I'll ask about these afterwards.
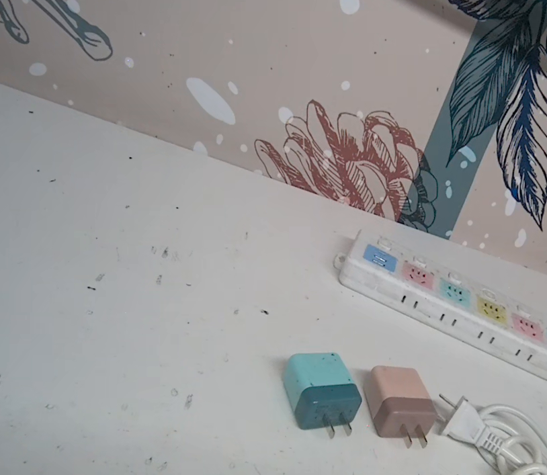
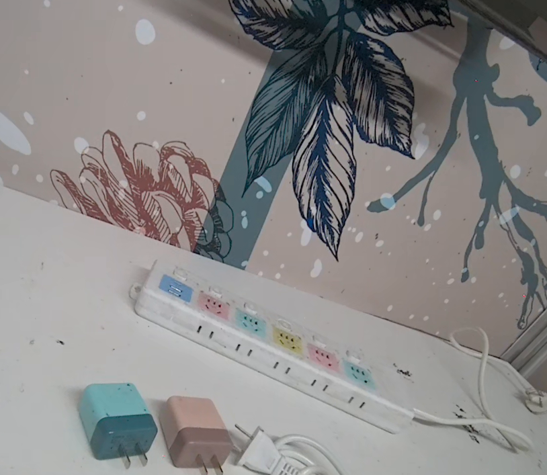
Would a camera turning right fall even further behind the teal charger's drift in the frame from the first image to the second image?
Yes.

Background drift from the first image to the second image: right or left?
Left.

